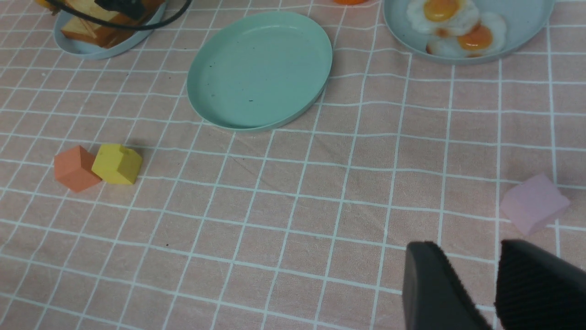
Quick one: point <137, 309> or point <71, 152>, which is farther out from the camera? point <71, 152>
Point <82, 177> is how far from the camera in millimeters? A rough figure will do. about 491mm
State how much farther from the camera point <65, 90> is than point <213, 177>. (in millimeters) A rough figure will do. about 134mm
